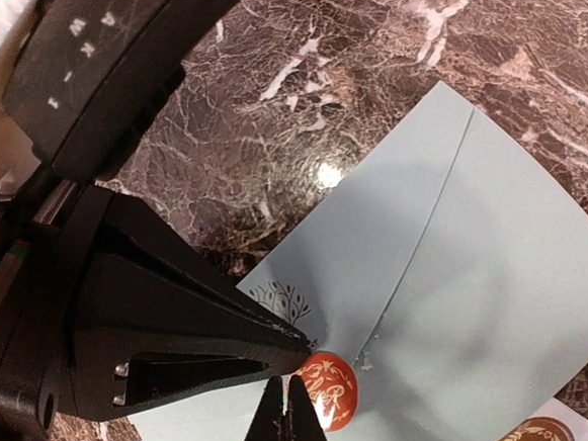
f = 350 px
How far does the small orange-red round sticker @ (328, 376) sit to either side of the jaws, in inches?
Close to 0.6 in to the right.
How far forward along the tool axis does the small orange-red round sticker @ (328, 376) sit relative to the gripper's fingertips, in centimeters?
Around 1.2 cm to go.
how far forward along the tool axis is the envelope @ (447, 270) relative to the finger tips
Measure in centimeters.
About 2.5 cm.
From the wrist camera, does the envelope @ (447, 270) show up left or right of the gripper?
Pretty sure it's right.
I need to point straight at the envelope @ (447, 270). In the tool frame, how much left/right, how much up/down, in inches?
You'd move 2.1 in to the right and 1.0 in up.
